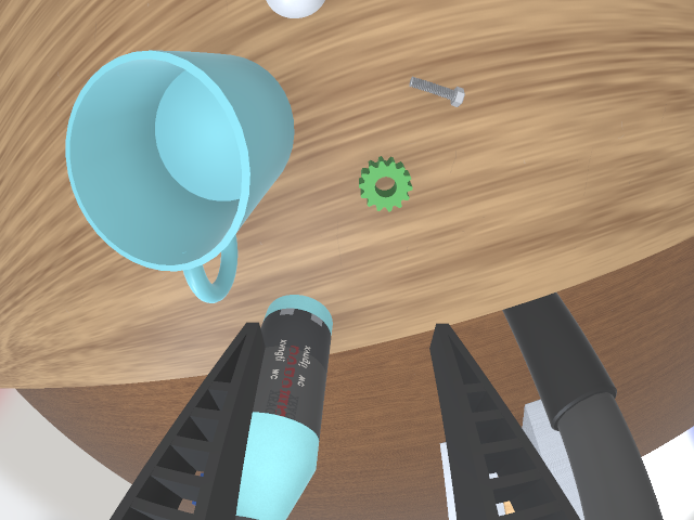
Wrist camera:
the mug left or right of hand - left
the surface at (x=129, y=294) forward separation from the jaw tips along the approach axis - 3.8 in
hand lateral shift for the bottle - left: 1.2 in
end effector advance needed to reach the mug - 3.7 in
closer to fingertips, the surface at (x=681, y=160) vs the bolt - the bolt
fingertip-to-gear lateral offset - right: 0.8 in
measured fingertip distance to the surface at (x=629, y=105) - 8.7 in
